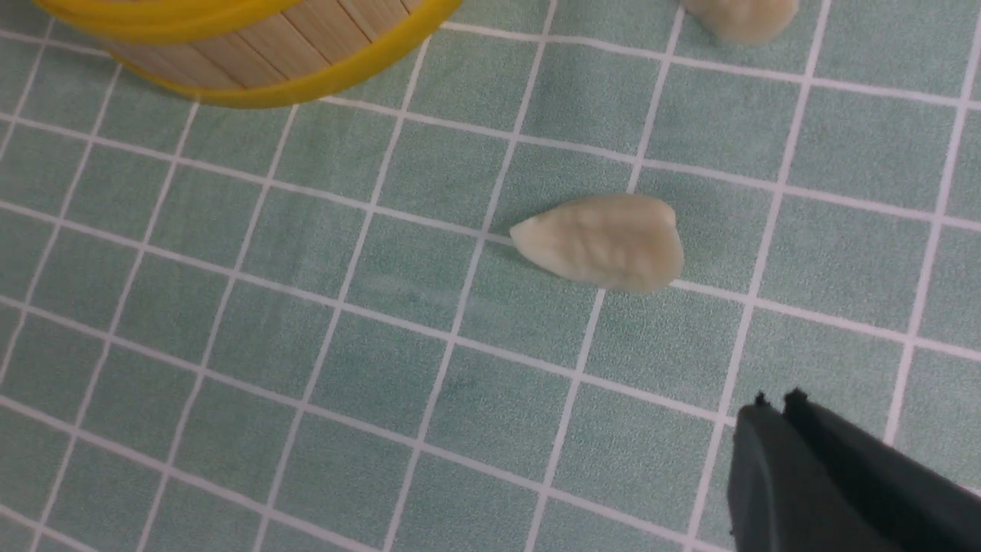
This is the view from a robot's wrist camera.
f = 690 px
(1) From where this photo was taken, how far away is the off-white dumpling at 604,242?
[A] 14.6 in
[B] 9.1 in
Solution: B
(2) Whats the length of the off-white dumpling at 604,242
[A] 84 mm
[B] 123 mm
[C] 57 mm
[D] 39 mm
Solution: C
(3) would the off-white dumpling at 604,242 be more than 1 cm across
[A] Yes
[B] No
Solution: A
